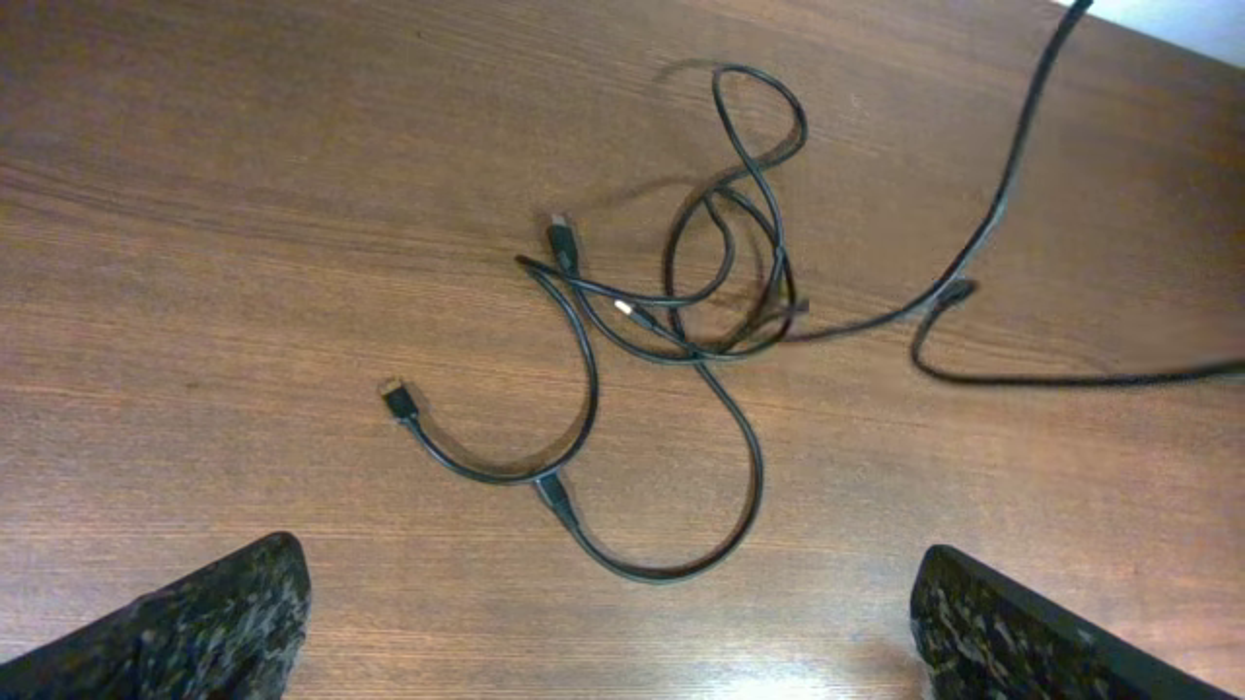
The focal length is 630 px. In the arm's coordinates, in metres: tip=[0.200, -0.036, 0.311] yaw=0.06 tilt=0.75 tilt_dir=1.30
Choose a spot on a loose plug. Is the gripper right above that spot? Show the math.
Loose plug: at (403, 401)
Going straight down, the gripper lands at: (468, 521)
Offset right in the image ≈ -0.046 m
Offset up in the image ≈ 0.073 m
Image right, in the arm's axes = (cos(yaw), sin(yaw)) = (cos(0.06), sin(0.06)) = (0.998, 0.060)
Image up, in the arm's axes = (-sin(yaw), cos(yaw)) = (-0.060, 0.998)
Move = offset right × image right + offset up × image up = -0.046 × (0.998, 0.060) + 0.073 × (-0.060, 0.998) = (-0.050, 0.070) m
New position = tip + move = (0.200, -0.036) + (-0.050, 0.070) = (0.150, 0.034) m
Length of the move = √((-0.050)² + 0.070²) = 0.086 m
Lined up (within 0.02 m)? 0.086 ≥ 0.02, so no
